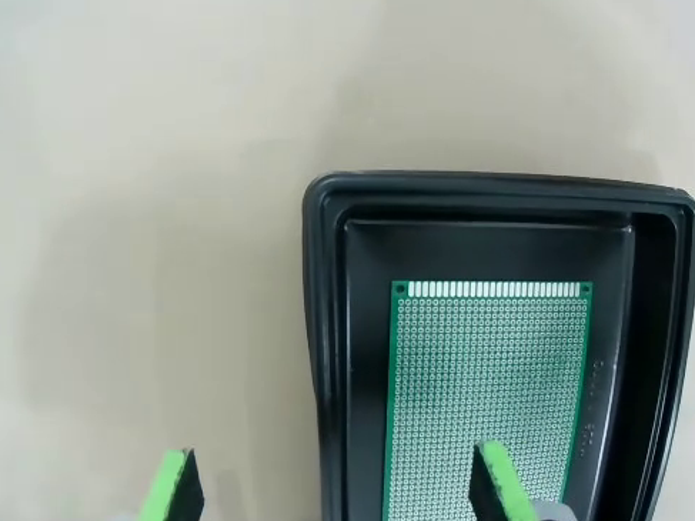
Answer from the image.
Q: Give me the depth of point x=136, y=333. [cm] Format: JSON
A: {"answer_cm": 17.4}
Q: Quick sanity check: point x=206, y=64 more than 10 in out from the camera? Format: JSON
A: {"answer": false}
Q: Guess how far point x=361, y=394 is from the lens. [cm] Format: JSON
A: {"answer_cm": 18.3}
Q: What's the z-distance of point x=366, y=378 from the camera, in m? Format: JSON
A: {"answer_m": 0.183}
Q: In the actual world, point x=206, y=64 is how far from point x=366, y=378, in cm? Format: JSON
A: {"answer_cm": 12.6}
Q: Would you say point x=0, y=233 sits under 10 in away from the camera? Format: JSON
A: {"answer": true}
